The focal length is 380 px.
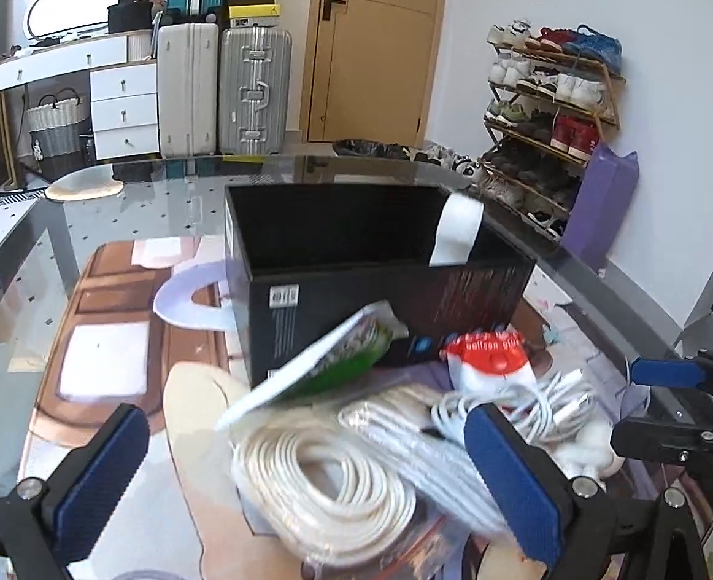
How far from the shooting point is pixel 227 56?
148.3cm

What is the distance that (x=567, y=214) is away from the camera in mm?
1433

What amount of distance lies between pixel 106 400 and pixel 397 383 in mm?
167

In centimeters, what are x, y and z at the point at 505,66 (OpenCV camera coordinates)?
(75.5, -106.5, 149.3)

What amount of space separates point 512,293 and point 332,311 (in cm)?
12.5

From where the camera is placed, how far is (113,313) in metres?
0.221

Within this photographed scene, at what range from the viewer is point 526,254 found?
228 millimetres

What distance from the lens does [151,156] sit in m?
1.645

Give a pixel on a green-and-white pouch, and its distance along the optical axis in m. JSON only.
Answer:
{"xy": [330, 361], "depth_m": 0.148}

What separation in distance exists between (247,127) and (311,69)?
0.753 m

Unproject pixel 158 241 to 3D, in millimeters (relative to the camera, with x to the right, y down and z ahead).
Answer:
(-177, -45, 305)

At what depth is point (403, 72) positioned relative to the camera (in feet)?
7.649

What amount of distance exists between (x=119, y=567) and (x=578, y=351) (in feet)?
1.119

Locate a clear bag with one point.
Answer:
[340, 495]

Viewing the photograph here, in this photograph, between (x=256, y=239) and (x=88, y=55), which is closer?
(x=256, y=239)

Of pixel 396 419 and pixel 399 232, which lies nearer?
pixel 396 419

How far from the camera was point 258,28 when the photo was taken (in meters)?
1.466

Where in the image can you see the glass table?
(4, 281)

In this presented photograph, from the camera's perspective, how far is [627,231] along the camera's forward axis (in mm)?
1332

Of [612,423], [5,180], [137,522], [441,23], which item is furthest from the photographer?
[441,23]
